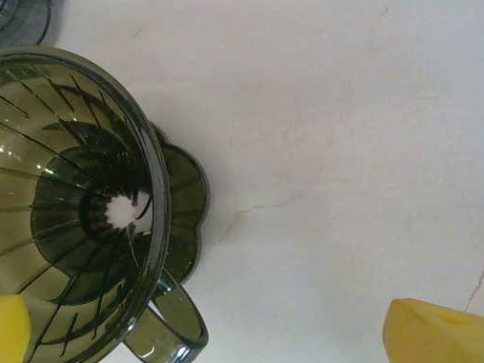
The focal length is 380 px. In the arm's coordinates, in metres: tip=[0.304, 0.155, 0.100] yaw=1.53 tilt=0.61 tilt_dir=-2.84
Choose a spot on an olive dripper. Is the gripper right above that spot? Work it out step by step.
Olive dripper: pixel (32, 211)
Where the gripper would land: (246, 270)
Offset right in the image ≈ -0.089 m
Offset up in the image ≈ 0.027 m
Image right, in the arm's axes = (cos(yaw), sin(yaw)) = (cos(1.53), sin(1.53)) = (0.041, 0.999)
Image up, in the arm's axes = (-sin(yaw), cos(yaw)) = (-0.999, 0.041)
Move = offset right × image right + offset up × image up = -0.089 × (0.041, 0.999) + 0.027 × (-0.999, 0.041) = (-0.031, -0.088) m
Target = tip + move = (0.304, 0.155) + (-0.031, -0.088) = (0.273, 0.067) m
Distance to move = √((-0.031)² + (-0.088)²) = 0.093 m
Lined up (within 0.02 m)? 0.093 ≥ 0.02, so no
